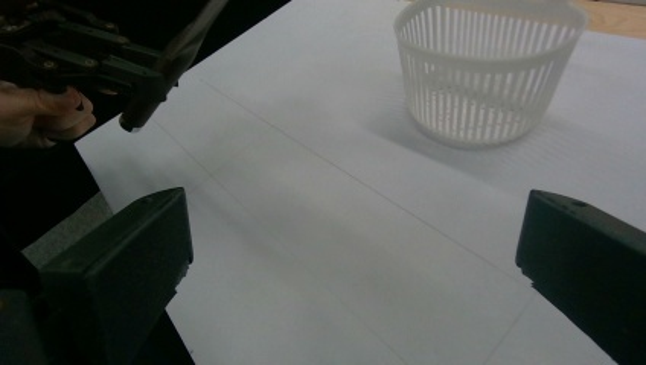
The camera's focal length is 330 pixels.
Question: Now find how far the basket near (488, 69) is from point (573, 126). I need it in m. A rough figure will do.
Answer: They're about 0.12m apart.

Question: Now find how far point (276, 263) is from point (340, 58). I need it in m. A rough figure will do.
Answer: They're about 0.30m apart.

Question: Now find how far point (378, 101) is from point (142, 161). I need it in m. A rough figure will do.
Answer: They're about 0.30m apart.

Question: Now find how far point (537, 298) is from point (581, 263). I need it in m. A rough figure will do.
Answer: They're about 0.17m apart.

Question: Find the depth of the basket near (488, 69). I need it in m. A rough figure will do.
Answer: Somewhere near 0.23m.

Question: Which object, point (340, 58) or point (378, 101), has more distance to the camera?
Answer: Point (340, 58) is more distant.

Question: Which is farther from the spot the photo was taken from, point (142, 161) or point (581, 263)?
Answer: Point (142, 161) is deeper.

